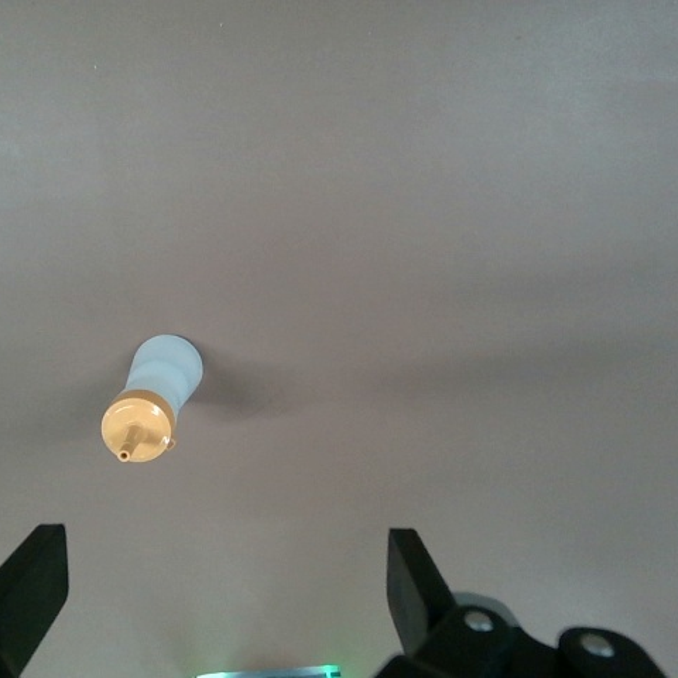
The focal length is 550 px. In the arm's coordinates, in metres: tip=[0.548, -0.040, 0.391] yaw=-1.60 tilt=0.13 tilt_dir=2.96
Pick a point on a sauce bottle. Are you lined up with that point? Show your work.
Sauce bottle: pixel (151, 403)
Where the gripper would land: (259, 307)
Error right in the picture: about -0.079 m
Error up in the picture: about -0.045 m
Picture right, in the arm's axes = (cos(yaw), sin(yaw)) = (cos(-1.60), sin(-1.60)) = (-0.029, -1.000)
Picture up, in the arm's axes = (-sin(yaw), cos(yaw)) = (1.000, -0.029)
Move = error right * picture right + error up * picture up = -0.079 * (-0.029, -1.000) + (-0.045) * (1.000, -0.029) = (-0.043, 0.080) m
Goal = tip + move = (0.548, -0.040) + (-0.043, 0.080) = (0.505, 0.040) m
Length of the move = sqrt((-0.043)^2 + 0.080^2) = 0.091 m
Lined up (within 0.02 m)? 0.091 >= 0.02, so no
